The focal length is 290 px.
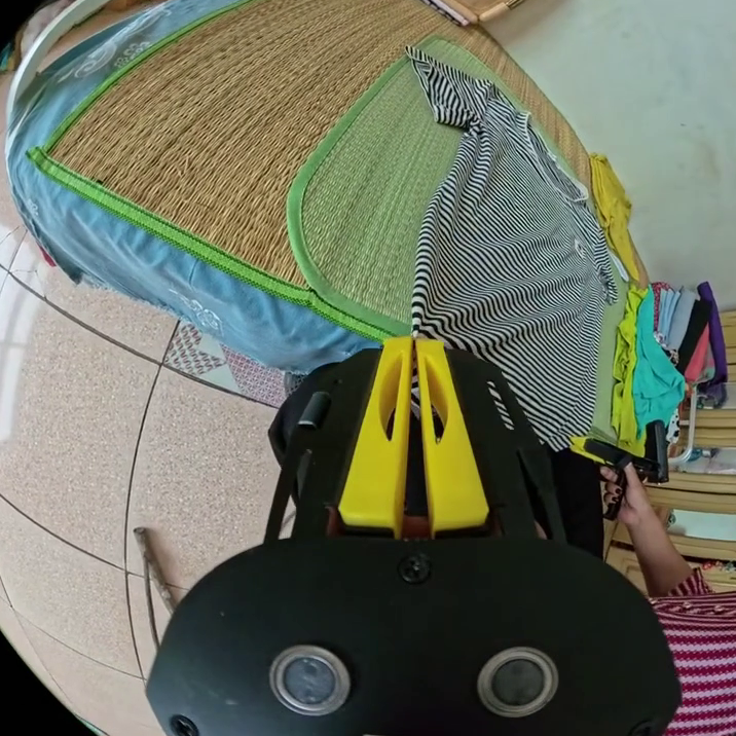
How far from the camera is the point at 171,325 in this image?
2.689 ft

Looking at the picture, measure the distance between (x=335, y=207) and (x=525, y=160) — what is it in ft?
1.997

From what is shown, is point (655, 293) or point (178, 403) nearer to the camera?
point (178, 403)

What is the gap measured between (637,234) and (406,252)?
1788 millimetres

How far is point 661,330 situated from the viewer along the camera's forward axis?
3.561ft

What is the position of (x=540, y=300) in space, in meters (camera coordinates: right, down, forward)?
(0.362, -0.142, 0.529)

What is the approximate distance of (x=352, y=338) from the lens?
0.353 meters

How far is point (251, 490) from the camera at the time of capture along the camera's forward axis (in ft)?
3.024

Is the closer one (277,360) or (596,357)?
(277,360)

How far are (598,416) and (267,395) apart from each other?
107.6cm

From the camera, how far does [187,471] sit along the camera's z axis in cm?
83.3

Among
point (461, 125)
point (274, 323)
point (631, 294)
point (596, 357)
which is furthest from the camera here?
point (631, 294)

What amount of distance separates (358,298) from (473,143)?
451 mm

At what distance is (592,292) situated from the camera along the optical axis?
2.263 feet

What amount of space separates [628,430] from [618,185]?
117.8cm

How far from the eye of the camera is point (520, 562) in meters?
0.046

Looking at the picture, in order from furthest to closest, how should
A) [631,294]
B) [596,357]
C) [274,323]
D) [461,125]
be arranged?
1. [631,294]
2. [596,357]
3. [461,125]
4. [274,323]

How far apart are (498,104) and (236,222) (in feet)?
2.405

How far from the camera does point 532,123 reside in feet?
2.003

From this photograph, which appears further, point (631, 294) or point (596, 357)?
point (631, 294)

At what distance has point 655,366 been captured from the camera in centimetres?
90.1

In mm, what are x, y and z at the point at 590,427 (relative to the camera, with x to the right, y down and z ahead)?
(609, 176, 638)

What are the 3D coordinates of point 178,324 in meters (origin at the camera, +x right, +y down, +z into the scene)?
(-0.616, -0.130, 0.828)
